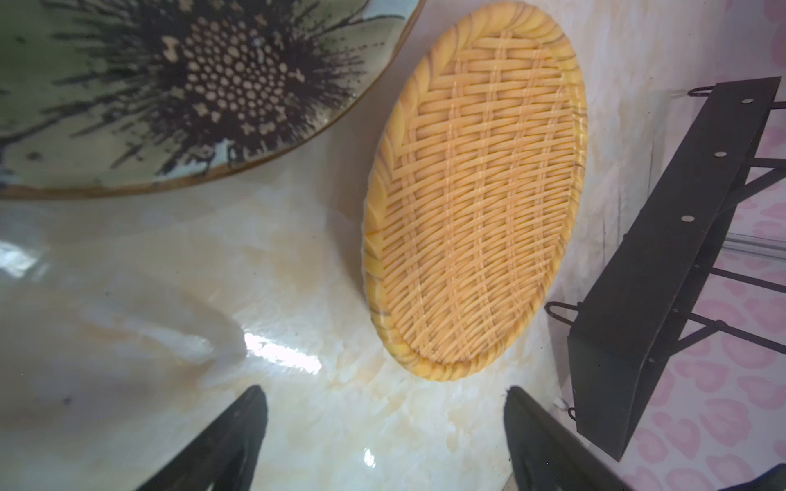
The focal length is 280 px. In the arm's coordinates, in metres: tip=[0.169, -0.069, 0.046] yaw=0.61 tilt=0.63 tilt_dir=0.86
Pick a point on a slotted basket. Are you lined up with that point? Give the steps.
Slotted basket: pixel (476, 179)
Spot straight below the gripper: (325, 337)
Error right in the image ≈ 0.087 m
Error up in the image ≈ 0.062 m
Image right, in the arm's axes = (cos(yaw), sin(yaw)) = (cos(0.61), sin(0.61)) = (0.820, 0.573)
Image up, in the arm's axes = (-sin(yaw), cos(yaw)) = (-0.573, 0.820)
Move = error right × image right + error up × image up = 0.087 × (0.820, 0.573) + 0.062 × (-0.573, 0.820) = (0.036, 0.101) m
Goal = tip + move = (0.169, -0.069) + (0.036, 0.101) = (0.205, 0.032) m
Distance to move = √(0.036² + 0.101²) = 0.107 m
Lined up (within 0.02 m)? 0.107 ≥ 0.02, so no
